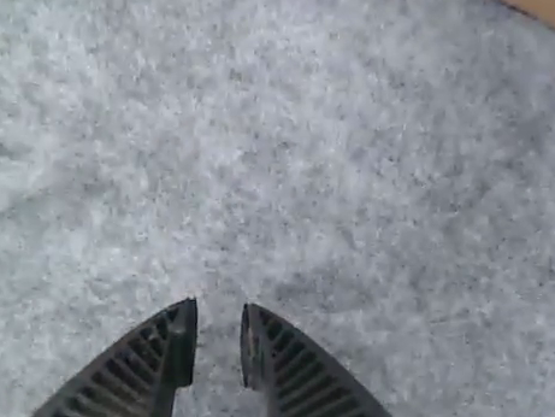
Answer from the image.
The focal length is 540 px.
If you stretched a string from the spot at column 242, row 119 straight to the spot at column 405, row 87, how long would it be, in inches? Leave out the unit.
2.2
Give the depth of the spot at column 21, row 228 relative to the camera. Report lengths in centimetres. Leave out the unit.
16.8
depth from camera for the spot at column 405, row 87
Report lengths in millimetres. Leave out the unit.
190
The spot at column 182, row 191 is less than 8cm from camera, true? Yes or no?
no
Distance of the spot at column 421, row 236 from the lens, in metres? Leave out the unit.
0.181
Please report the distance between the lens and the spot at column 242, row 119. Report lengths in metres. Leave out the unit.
0.181
